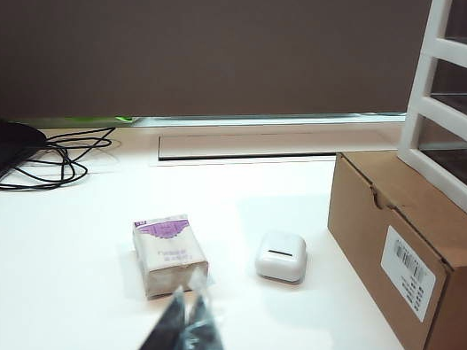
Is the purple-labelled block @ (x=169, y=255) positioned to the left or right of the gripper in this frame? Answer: left
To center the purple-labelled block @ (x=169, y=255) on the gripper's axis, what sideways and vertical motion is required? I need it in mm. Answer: left 42 and down 163
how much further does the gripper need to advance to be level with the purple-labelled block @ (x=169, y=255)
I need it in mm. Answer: 187
